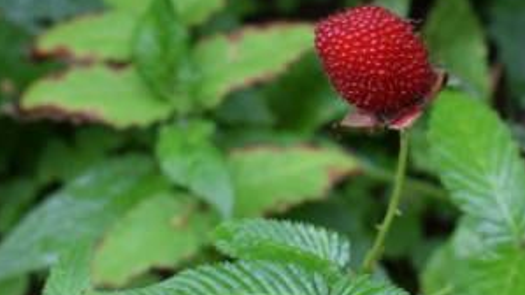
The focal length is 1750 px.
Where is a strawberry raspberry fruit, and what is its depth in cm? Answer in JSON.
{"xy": [374, 60], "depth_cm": 28.6}
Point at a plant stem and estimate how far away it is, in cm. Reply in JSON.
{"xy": [390, 206], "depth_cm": 30.0}
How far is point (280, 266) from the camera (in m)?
0.293
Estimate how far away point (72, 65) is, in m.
0.406
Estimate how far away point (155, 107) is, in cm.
38.3
